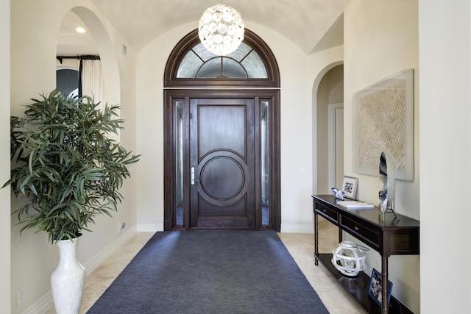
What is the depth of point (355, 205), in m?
2.506
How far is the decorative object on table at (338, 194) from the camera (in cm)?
292.4
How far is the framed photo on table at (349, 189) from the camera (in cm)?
299.0
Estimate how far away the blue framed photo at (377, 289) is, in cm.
225.8
